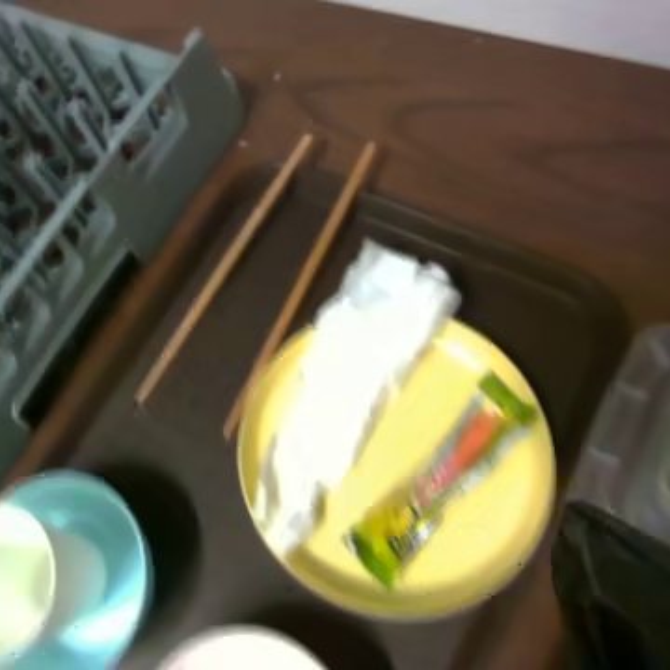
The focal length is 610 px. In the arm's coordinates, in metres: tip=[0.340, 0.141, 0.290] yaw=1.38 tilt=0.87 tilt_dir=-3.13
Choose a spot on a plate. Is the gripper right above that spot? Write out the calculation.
Plate: at (477, 540)
Going straight down, the gripper lands at: (359, 589)
Offset right in the picture ≈ 0.069 m
Offset up in the picture ≈ 0.026 m
Picture right, in the arm's axes = (cos(yaw), sin(yaw)) = (cos(1.38), sin(1.38)) = (0.190, 0.982)
Picture up, in the arm's axes = (-sin(yaw), cos(yaw)) = (-0.982, 0.190)
Move = offset right * picture right + offset up * picture up = 0.069 * (0.190, 0.982) + 0.026 * (-0.982, 0.190) = (-0.012, 0.073) m
Target = tip + move = (0.340, 0.141) + (-0.012, 0.073) = (0.328, 0.214) m
Distance to move = sqrt((-0.012)^2 + 0.073^2) = 0.074 m
Lined up (within 0.02 m)? 0.074 >= 0.02, so no
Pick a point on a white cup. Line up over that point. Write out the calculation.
White cup: at (2, 568)
Going straight down, the gripper lands at: (359, 589)
Offset right in the picture ≈ -0.181 m
Offset up in the picture ≈ 0.007 m
Picture right, in the arm's axes = (cos(yaw), sin(yaw)) = (cos(1.38), sin(1.38)) = (0.190, 0.982)
Picture up, in the arm's axes = (-sin(yaw), cos(yaw)) = (-0.982, 0.190)
Move = offset right * picture right + offset up * picture up = -0.181 * (0.190, 0.982) + 0.007 * (-0.982, 0.190) = (-0.041, -0.176) m
Target = tip + move = (0.340, 0.141) + (-0.041, -0.176) = (0.299, -0.035) m
Distance to move = sqrt((-0.041)^2 + (-0.176)^2) = 0.181 m
Lined up before moving (within 0.02 m)? 0.181 >= 0.02, so no
